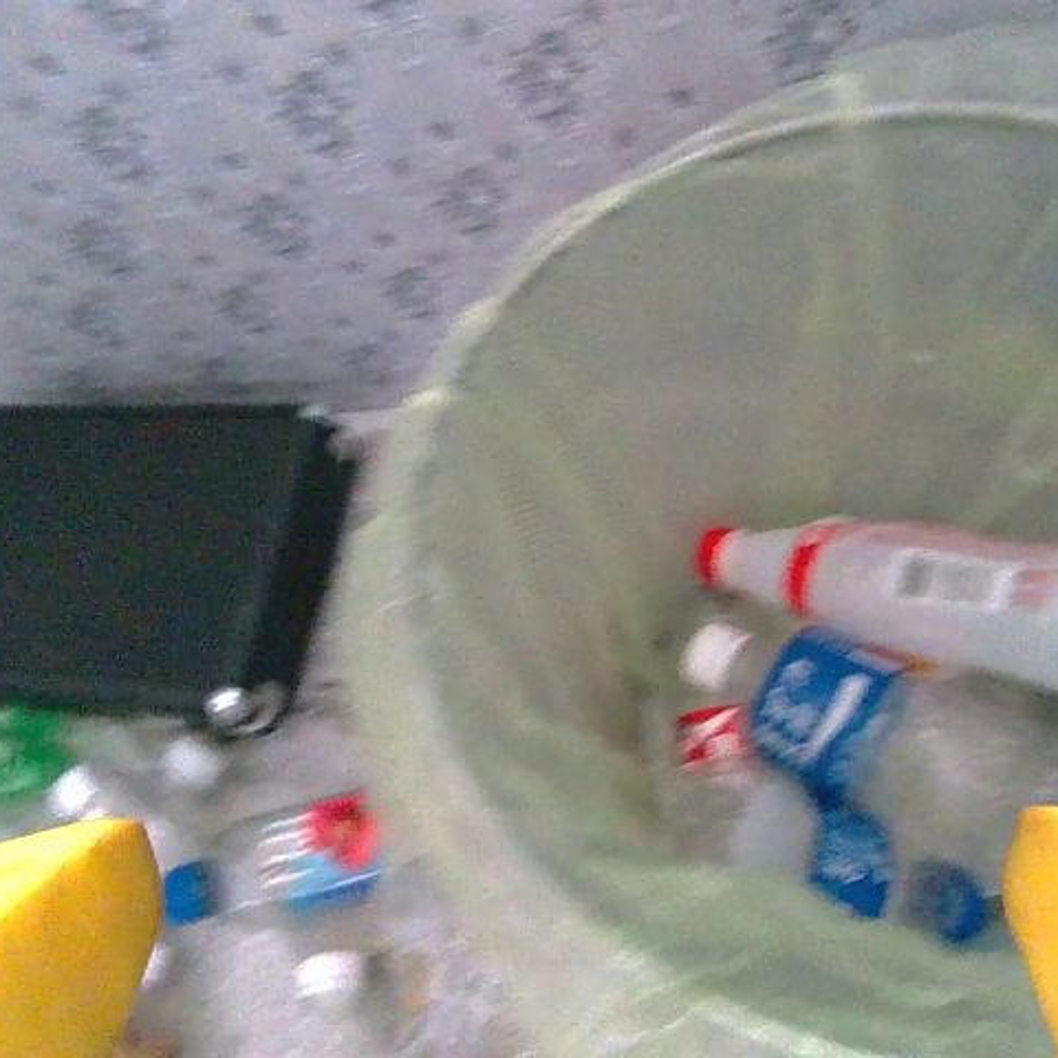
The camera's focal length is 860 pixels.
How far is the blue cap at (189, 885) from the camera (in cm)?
43.7
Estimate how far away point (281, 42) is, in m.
0.381
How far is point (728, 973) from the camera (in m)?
0.167
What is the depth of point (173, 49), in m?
0.387
